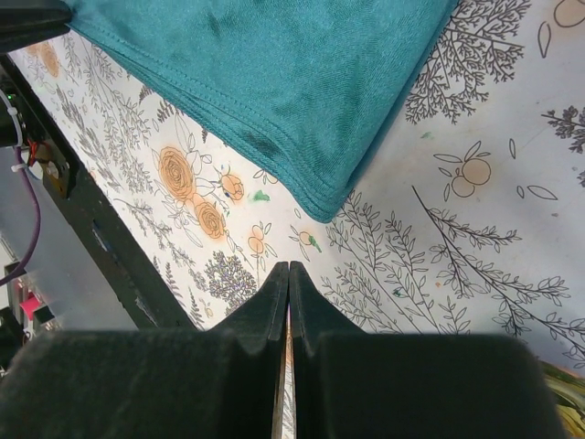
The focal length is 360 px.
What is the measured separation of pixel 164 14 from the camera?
0.190 meters

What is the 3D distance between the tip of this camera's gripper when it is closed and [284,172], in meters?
0.058

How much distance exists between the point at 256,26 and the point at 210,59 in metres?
0.036

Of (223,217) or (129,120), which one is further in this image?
(129,120)

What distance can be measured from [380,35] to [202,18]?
0.098m

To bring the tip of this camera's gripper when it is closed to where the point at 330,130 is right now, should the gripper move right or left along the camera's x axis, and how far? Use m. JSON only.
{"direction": "right", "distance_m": 0.018}

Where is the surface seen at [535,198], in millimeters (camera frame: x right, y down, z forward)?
(84, -9, 123)

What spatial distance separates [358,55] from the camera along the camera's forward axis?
14.0cm

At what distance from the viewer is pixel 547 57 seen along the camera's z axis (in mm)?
108

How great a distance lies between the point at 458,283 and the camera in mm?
153

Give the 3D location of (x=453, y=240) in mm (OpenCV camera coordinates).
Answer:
(66, 7, 147)

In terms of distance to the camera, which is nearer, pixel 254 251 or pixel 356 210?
pixel 356 210

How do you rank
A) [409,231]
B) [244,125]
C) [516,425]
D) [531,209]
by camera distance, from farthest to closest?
[244,125]
[409,231]
[531,209]
[516,425]

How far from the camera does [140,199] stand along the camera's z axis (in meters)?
0.298

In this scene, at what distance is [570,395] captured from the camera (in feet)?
0.455

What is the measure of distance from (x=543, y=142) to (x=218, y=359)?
0.128 meters

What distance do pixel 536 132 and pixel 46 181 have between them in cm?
49.2

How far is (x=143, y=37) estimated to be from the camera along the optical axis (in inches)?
7.92

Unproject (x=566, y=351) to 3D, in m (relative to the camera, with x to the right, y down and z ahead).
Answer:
(0.105, 0.049, 0.136)

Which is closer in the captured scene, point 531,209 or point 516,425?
point 516,425

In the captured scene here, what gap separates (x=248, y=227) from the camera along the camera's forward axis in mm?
225

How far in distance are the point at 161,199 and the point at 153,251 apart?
0.065m

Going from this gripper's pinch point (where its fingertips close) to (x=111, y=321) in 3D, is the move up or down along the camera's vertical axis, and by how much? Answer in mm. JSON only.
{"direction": "down", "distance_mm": 112}

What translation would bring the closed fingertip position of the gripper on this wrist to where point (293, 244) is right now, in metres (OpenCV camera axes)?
(0.002, -0.007, 0.057)

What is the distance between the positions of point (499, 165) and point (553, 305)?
0.057m

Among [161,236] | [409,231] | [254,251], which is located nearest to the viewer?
[409,231]

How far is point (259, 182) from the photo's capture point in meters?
0.204
